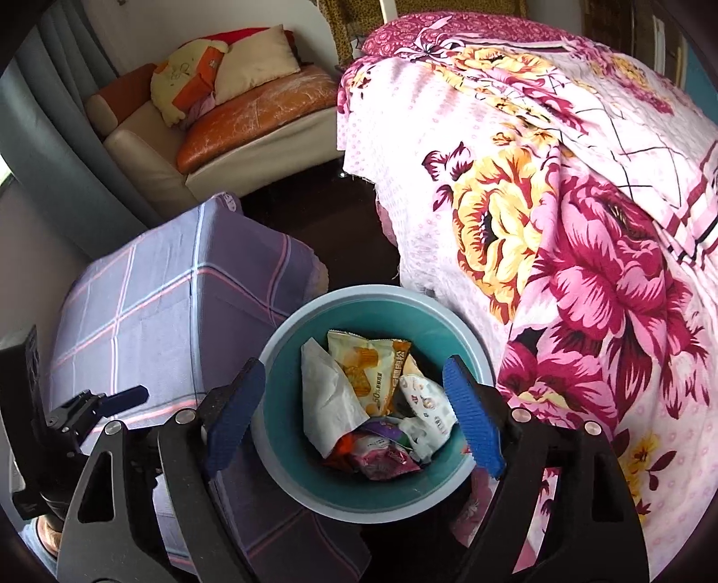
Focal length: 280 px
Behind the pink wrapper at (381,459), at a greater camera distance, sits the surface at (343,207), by 774 mm.
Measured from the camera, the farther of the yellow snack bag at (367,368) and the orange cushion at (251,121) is the orange cushion.
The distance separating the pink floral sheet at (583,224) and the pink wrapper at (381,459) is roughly 299 mm.
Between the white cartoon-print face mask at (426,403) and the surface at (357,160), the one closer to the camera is the white cartoon-print face mask at (426,403).
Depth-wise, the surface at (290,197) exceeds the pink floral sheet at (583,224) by 996 mm.
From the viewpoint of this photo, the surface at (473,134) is 192 mm away.
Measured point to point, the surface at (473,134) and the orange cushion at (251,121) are 851 mm apart.
